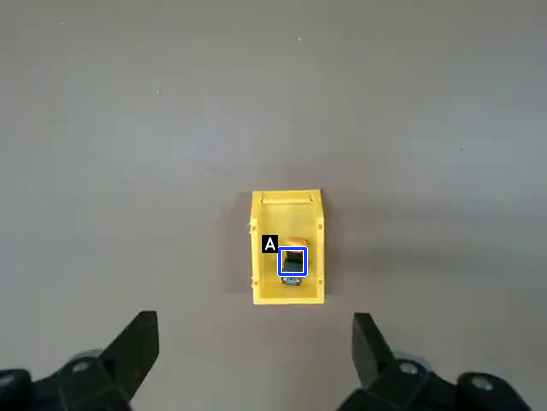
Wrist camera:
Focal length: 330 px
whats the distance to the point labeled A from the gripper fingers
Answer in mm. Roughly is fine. 430 mm
